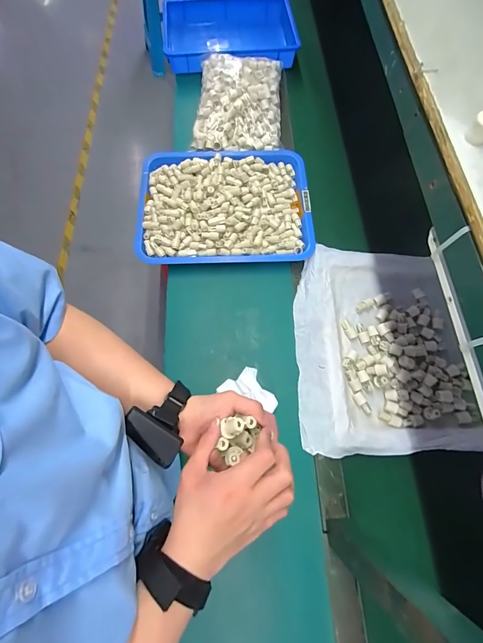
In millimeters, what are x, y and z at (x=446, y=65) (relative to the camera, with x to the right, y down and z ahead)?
(236, -298, 330)

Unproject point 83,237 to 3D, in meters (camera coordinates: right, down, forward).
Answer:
(-1.062, -0.588, 2.013)

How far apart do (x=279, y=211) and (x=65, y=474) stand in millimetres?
712

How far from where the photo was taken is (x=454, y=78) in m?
0.327

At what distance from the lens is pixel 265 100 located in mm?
798

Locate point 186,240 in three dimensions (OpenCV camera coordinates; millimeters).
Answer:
(-136, -209, 742)

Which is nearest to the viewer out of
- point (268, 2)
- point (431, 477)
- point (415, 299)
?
point (431, 477)

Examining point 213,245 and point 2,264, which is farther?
point 213,245

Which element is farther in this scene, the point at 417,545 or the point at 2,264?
the point at 417,545

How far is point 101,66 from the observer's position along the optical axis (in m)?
1.838

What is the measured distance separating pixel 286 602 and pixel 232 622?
3.85 inches

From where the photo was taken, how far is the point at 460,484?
60.1 centimetres

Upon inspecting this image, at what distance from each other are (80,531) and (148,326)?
118.0cm

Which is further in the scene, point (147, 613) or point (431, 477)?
point (431, 477)

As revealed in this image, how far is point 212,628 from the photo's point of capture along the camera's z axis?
0.608 metres

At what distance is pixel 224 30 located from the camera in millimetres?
1017

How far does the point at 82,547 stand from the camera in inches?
10.08

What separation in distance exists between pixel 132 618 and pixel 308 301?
0.568 metres

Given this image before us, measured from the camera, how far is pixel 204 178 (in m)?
0.767

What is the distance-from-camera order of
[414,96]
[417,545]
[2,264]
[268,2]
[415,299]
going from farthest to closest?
[268,2]
[415,299]
[417,545]
[414,96]
[2,264]

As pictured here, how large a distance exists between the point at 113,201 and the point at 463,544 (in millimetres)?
2220

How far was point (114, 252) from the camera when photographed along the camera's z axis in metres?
1.411

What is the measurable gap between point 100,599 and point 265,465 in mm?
165
